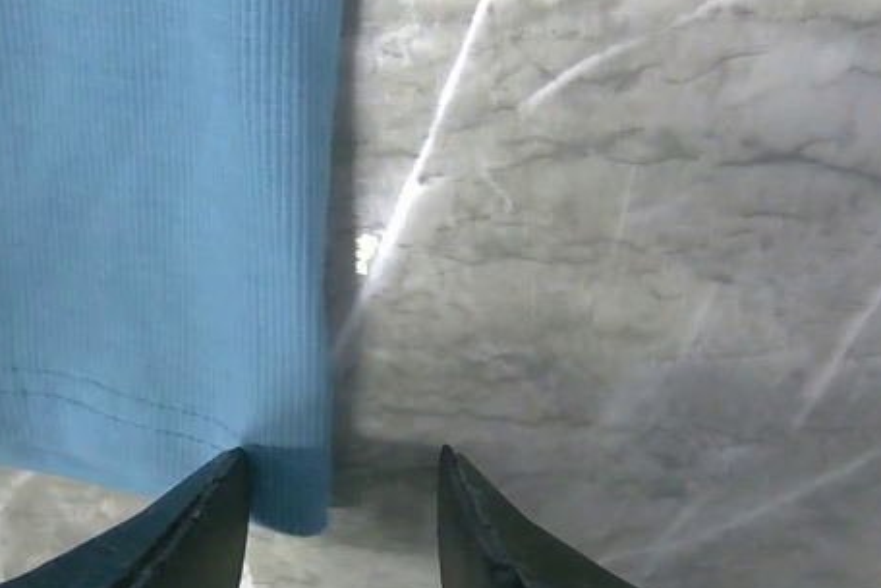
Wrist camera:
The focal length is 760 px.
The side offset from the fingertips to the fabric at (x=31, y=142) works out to 5.8 cm to the left.
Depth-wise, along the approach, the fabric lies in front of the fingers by 4.4 cm.
